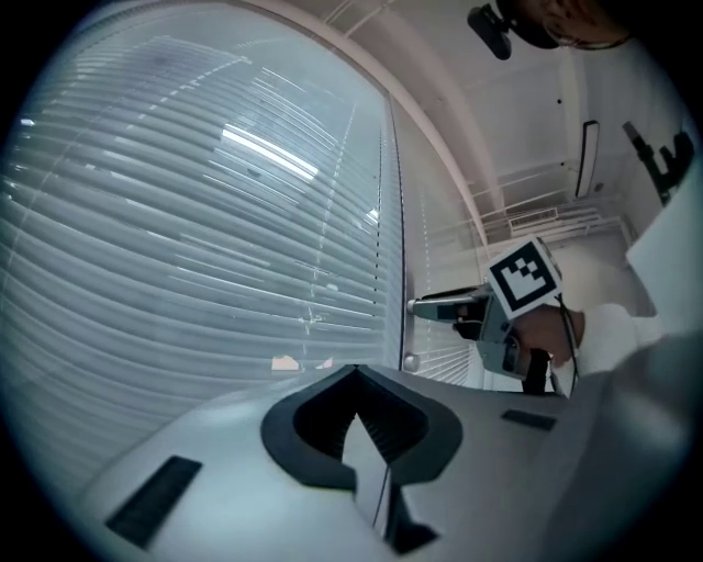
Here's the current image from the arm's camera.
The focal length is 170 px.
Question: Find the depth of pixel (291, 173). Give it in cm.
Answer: 19.6 cm.

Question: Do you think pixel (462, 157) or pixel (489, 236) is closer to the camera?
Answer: Closer: pixel (462, 157)

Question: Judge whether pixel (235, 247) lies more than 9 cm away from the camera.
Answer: yes

